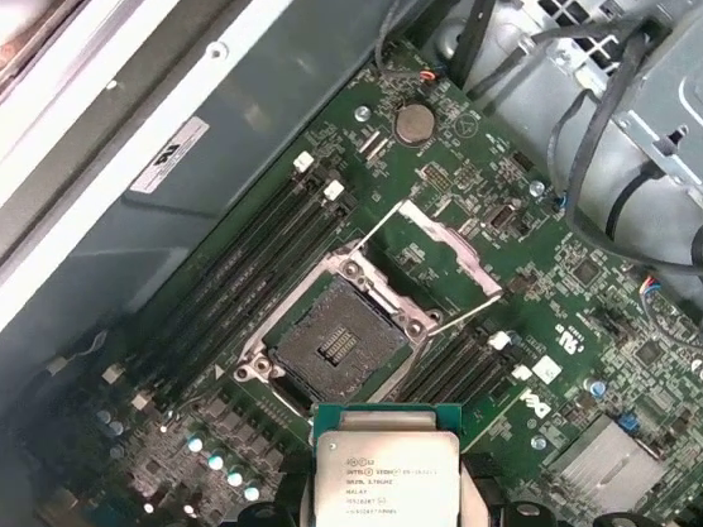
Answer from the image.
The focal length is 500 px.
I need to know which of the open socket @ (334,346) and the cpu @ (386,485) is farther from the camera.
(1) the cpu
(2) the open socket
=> 2
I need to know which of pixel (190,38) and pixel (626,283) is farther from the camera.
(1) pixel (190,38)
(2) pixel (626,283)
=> 2
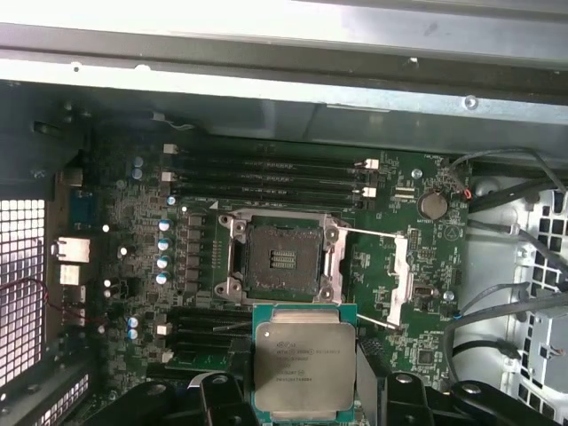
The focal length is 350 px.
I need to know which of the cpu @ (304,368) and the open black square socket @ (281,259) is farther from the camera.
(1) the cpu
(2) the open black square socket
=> 2
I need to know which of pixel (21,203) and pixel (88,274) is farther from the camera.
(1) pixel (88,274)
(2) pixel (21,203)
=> 1
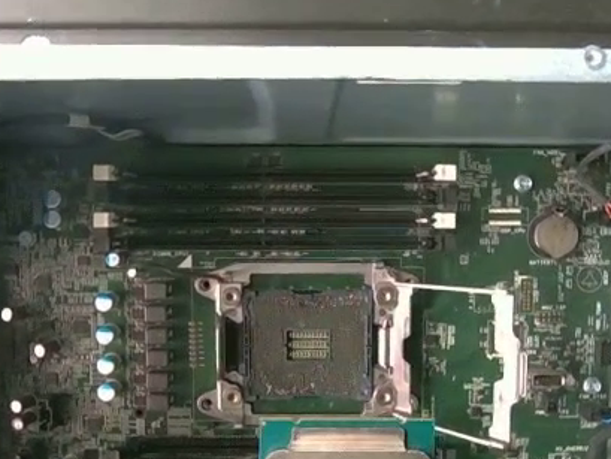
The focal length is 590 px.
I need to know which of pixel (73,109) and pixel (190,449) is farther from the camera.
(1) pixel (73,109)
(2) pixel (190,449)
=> 2
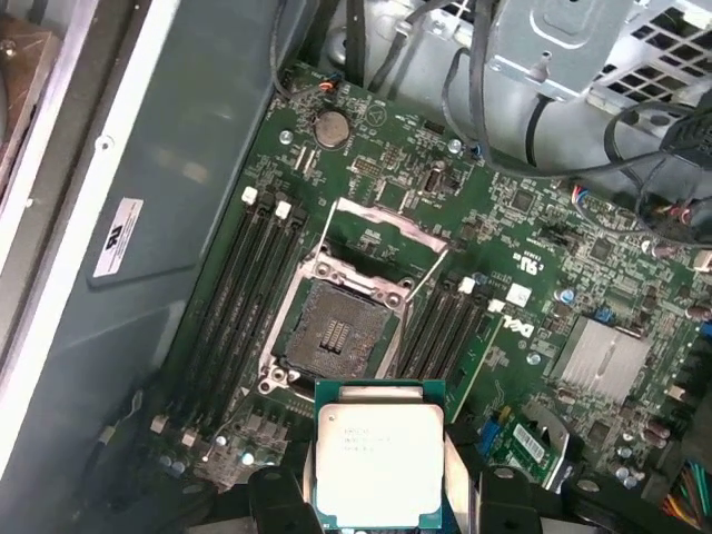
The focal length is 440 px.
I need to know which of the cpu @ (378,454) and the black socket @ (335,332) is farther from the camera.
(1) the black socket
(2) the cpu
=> 1
